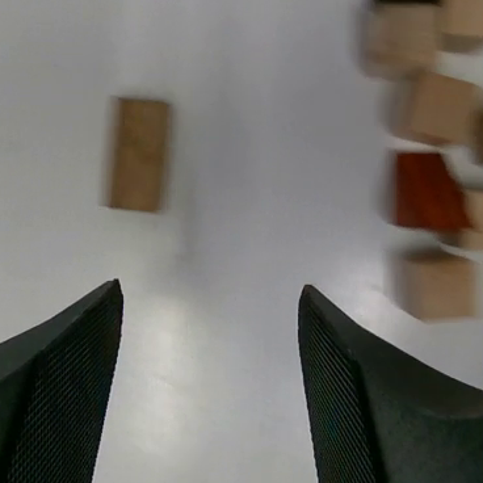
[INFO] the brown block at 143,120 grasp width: 3 cm
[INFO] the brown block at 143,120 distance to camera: 27 cm
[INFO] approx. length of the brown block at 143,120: 6 cm
